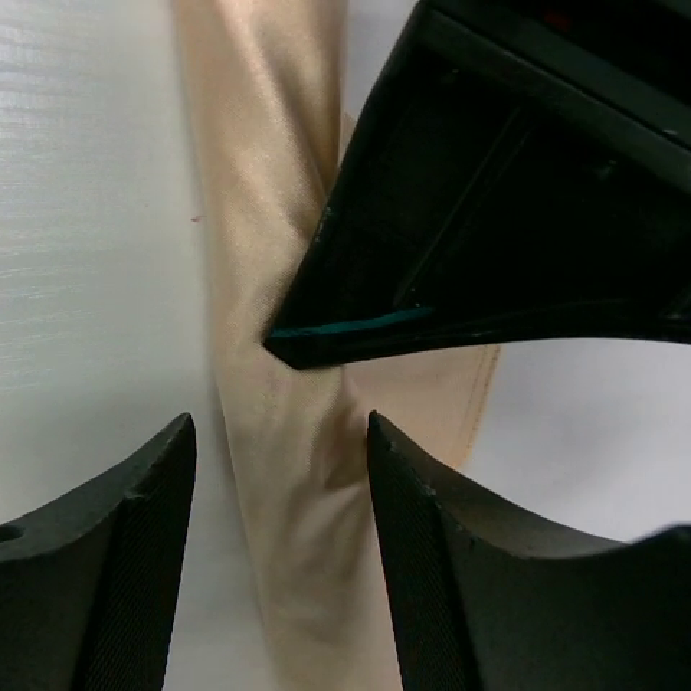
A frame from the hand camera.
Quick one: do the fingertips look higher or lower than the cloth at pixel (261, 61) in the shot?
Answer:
The fingertips are lower in the shot.
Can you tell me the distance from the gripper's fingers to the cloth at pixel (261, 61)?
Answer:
The cloth at pixel (261, 61) is 94 mm away.
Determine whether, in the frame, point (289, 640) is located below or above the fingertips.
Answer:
Point (289, 640) appears below the fingertips in the frame.
